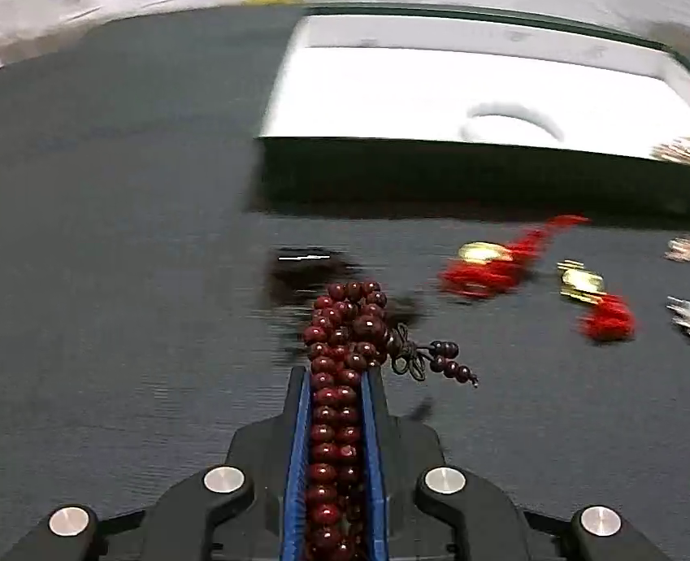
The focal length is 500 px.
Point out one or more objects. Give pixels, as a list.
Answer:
- dark red bead bracelet [340,386]

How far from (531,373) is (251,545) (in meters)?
0.13

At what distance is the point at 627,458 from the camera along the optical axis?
14.2cm

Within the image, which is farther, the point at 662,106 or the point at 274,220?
the point at 662,106

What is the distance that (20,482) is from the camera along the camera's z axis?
5.25 inches

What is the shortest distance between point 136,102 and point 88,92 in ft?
0.19

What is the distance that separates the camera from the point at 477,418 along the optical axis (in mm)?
157

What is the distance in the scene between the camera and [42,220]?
8.85 inches

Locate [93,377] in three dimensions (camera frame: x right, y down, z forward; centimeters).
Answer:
(-9.1, 3.6, 16.5)

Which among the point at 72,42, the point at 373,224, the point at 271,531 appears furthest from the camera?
the point at 72,42

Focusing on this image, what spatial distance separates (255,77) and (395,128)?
118mm

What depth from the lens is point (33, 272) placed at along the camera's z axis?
0.20m

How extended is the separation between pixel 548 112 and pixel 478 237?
0.13 metres

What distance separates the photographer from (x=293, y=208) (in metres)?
0.23

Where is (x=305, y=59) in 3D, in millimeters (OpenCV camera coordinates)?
(-28, -163, 345)

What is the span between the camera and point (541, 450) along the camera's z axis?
148 millimetres

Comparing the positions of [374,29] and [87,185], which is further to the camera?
[374,29]

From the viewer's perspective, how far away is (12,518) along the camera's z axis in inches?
4.88
